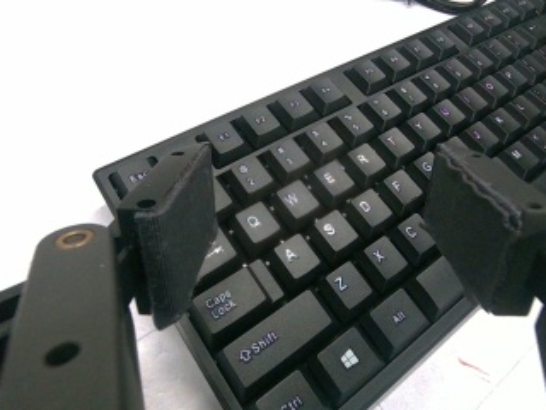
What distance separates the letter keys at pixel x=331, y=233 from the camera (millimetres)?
141 mm
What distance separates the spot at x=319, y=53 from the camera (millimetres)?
223 mm
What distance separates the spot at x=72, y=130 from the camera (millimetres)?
177 mm
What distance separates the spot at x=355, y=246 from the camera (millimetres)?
143 mm
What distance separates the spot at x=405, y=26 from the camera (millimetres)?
247 mm
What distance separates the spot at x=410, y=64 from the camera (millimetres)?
192 mm
